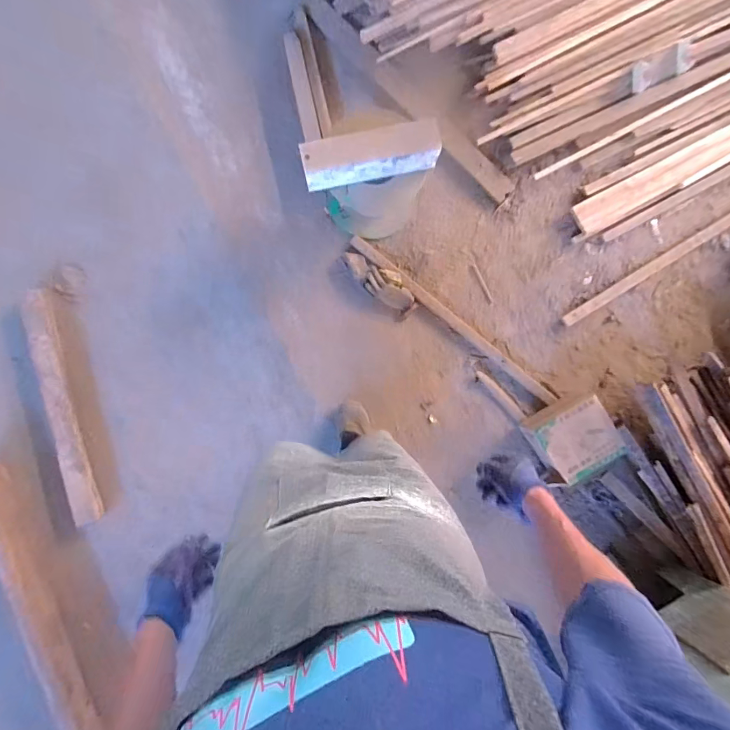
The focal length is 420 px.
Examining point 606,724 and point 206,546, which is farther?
point 206,546

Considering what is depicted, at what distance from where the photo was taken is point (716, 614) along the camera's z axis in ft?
3.661

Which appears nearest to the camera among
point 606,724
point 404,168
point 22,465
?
point 606,724

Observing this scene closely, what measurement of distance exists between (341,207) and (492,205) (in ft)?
1.695

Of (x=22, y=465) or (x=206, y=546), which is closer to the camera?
(x=206, y=546)

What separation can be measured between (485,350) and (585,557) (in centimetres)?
95.2

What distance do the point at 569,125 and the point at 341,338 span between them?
1089 mm

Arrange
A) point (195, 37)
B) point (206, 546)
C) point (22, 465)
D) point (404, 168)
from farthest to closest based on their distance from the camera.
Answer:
point (195, 37) → point (22, 465) → point (404, 168) → point (206, 546)

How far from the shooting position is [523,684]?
0.695 ft

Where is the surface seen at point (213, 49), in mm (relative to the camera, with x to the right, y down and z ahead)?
(-522, -1090, 1452)

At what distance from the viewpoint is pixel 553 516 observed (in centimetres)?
54.4

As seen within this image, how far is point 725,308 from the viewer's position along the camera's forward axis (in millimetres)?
1521

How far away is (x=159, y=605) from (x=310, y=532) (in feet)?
1.076

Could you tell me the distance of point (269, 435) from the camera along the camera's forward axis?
4.353 ft

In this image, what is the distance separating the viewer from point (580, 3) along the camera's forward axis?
1.463m

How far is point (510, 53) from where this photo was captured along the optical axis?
1426 millimetres

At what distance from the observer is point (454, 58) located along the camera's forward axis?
1.433m

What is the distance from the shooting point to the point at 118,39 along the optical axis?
5.142 feet

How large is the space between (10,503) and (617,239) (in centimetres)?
211.8

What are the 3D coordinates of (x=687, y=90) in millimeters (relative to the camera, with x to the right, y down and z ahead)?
(1162, -991, 1515)

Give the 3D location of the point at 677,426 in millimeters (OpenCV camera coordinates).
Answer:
(878, 173, 1181)

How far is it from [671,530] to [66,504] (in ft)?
5.939

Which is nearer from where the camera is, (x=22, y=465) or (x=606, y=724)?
(x=606, y=724)
